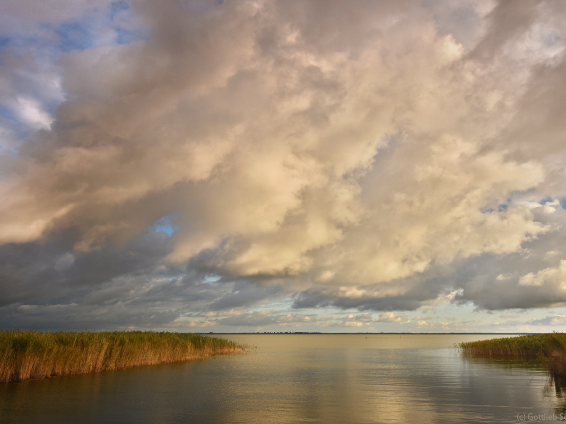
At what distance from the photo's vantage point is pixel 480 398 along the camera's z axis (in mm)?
21806

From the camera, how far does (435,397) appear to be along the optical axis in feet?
72.7

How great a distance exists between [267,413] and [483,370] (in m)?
26.9

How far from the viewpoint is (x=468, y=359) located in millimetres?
48600

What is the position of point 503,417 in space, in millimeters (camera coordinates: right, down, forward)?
(9943, 9308, 16924)

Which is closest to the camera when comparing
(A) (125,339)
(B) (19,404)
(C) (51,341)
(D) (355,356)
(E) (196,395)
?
(B) (19,404)

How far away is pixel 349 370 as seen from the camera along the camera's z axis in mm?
37584

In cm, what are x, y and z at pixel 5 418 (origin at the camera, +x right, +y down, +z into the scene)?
(-1187, 884, 1635)

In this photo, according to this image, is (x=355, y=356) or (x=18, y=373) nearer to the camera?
(x=18, y=373)

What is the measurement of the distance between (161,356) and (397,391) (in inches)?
1026

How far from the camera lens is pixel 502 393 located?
23.2 metres

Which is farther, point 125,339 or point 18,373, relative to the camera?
point 125,339

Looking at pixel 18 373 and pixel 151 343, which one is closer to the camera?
pixel 18 373

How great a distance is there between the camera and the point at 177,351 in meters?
43.4

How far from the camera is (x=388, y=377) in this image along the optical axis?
3139 cm

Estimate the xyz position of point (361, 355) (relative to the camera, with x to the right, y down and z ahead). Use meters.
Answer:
(12.58, 22.95, 60.27)

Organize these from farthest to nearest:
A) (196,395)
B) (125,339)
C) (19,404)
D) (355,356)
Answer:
(355,356), (125,339), (196,395), (19,404)

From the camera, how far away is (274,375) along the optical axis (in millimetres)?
32946

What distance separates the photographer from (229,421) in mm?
16486

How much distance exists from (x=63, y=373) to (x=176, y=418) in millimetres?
16120

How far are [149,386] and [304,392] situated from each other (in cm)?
1035

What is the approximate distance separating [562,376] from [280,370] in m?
23.1

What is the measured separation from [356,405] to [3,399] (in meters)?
18.1
